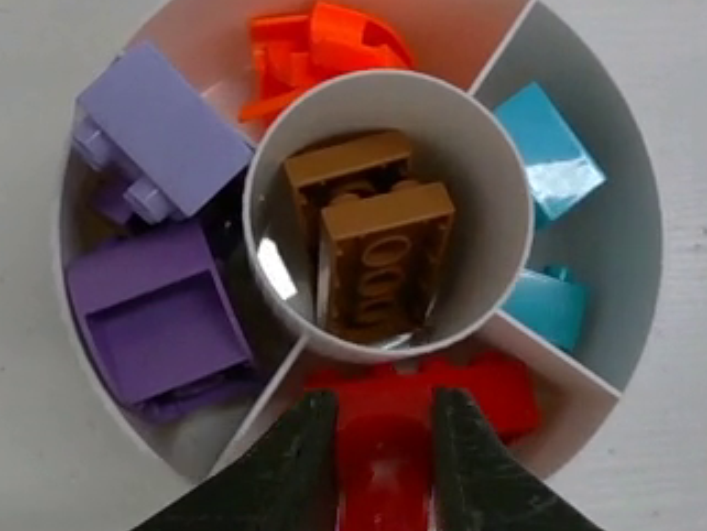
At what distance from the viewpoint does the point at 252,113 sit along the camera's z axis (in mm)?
241

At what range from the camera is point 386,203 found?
0.208 meters

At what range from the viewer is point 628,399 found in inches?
12.03

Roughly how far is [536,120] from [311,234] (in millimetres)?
64

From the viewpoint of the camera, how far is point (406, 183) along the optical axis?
214 mm

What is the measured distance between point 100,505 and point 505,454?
0.210m

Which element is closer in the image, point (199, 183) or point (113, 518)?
point (199, 183)

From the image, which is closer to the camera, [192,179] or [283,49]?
[192,179]

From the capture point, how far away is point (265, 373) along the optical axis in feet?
0.691

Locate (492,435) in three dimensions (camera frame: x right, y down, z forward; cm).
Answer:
(1.9, 2.3, 11.7)

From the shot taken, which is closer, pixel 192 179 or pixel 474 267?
pixel 192 179

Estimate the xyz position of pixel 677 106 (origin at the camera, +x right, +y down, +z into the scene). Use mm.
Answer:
(123, -60, 323)

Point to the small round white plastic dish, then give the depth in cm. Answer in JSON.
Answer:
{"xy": [626, 245], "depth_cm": 22.3}

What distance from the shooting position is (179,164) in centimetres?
17.8

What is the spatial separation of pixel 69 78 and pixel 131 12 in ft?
0.103

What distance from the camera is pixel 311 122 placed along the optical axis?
20.3cm

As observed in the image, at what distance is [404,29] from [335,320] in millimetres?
83

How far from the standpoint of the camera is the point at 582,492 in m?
0.299
